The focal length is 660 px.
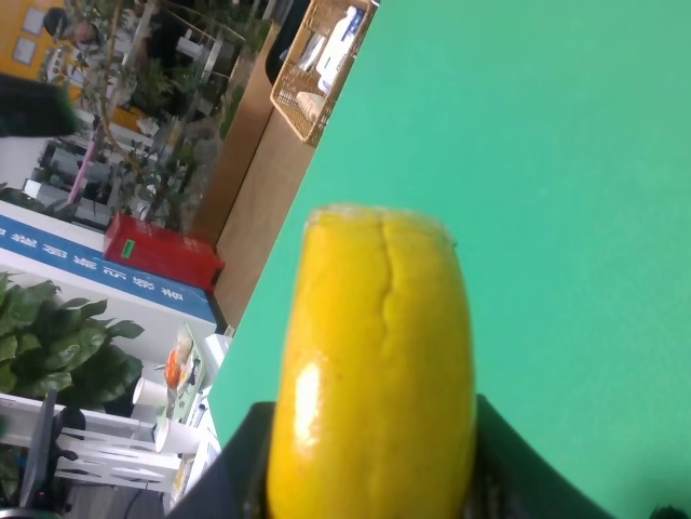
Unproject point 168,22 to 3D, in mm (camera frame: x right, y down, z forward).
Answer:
(-1168, -1570, 4361)

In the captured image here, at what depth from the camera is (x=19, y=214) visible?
335.3 cm

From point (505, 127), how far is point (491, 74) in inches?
2.11

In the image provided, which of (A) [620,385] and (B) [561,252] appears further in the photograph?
(B) [561,252]

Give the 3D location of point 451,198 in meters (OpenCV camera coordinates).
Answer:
(0.070, -0.042, 0.438)

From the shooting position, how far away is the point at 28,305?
2301mm

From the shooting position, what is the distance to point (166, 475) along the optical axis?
1394 millimetres

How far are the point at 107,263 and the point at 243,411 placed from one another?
2814 millimetres

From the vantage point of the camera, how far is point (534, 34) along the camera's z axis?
16.55 inches

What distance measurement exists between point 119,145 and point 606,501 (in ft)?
14.746

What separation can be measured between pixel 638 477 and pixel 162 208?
443.8 cm

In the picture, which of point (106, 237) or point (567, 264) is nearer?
point (567, 264)

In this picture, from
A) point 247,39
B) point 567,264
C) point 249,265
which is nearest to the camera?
point 567,264

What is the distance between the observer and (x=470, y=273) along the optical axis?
39.4 cm

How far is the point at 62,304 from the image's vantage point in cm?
259.8

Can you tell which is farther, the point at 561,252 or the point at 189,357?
the point at 189,357

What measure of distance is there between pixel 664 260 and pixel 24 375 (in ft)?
7.253

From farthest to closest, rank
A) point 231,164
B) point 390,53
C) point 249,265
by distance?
point 231,164 > point 249,265 > point 390,53

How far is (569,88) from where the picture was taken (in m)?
0.375

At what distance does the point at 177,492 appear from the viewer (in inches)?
53.64

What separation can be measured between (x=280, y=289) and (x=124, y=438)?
94.1cm

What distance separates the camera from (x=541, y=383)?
12.60 inches

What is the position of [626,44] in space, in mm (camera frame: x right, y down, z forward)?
(146, -113, 348)
